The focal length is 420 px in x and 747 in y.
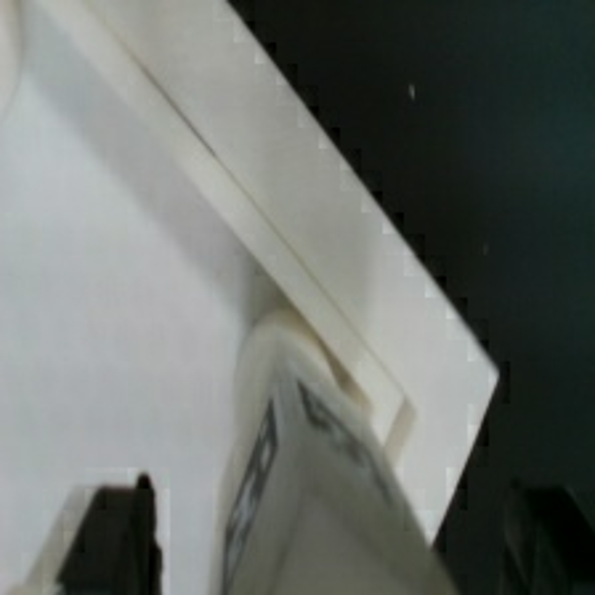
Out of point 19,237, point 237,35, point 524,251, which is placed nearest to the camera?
point 237,35

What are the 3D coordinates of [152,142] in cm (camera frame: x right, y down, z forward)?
(-4.8, -2.7, 13.5)

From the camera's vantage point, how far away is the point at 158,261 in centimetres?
13.9

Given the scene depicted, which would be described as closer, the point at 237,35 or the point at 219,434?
the point at 237,35

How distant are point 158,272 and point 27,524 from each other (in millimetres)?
65

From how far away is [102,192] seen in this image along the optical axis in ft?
0.44

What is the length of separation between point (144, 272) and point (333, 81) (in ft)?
0.24

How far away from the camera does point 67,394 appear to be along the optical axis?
5.48 inches

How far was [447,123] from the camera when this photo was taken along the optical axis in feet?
0.50

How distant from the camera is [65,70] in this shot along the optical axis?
129 mm

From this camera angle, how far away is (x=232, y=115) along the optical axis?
113mm

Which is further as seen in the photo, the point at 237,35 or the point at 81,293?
the point at 81,293

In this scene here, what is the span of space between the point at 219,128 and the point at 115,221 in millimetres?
46

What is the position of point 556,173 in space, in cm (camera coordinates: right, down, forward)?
(9.8, -2.6, 16.2)

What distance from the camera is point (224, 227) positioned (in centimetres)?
14.2

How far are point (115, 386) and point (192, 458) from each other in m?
0.03

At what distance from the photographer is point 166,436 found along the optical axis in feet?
0.48

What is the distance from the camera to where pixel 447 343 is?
0.13 metres

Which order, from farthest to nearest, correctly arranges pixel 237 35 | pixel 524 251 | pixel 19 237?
pixel 524 251
pixel 19 237
pixel 237 35

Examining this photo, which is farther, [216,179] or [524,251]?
[524,251]

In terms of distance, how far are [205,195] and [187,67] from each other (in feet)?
0.06

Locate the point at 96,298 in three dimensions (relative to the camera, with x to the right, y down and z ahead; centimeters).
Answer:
(-6.7, 0.1, 13.7)

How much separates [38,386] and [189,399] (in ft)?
0.16
